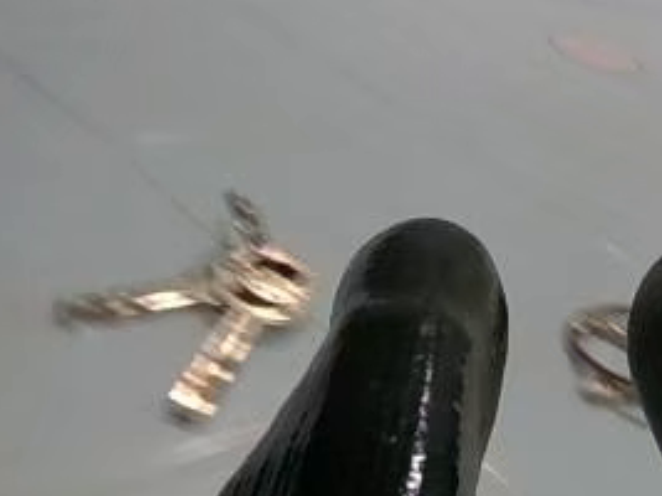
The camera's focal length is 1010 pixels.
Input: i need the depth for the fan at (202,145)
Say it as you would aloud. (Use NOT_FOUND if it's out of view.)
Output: NOT_FOUND
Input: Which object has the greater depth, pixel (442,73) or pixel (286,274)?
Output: Pixel (442,73).
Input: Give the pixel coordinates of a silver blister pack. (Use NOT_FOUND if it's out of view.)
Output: NOT_FOUND
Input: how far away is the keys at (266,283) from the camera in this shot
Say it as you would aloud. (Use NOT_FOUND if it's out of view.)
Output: Twenty-five centimetres.
